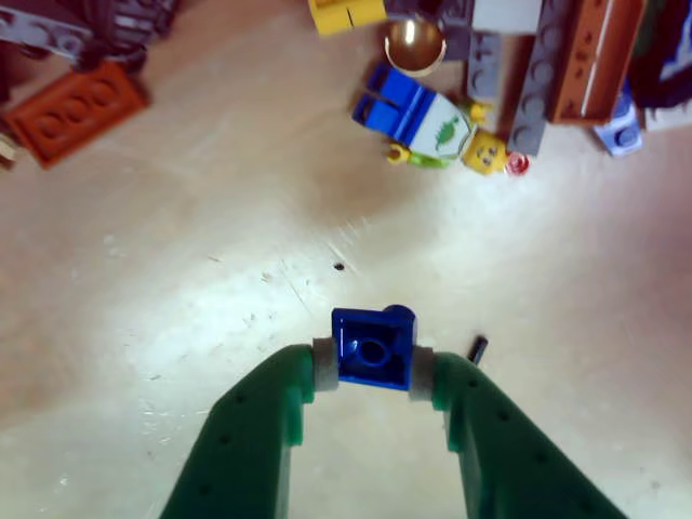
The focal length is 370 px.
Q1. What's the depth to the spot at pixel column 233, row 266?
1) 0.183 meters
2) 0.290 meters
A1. 1

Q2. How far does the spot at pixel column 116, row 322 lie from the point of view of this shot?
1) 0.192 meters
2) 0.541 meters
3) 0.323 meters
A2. 1

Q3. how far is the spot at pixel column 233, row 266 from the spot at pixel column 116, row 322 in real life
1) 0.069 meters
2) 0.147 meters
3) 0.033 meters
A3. 1

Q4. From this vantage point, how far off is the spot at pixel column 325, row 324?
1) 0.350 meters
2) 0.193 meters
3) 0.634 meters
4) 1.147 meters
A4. 2

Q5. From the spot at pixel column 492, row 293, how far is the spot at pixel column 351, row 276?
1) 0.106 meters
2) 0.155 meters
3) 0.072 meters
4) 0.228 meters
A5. 3

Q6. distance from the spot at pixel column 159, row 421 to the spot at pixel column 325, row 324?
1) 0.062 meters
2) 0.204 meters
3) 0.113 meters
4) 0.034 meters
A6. 3

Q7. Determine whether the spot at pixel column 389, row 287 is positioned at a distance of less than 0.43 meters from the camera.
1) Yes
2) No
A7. 1

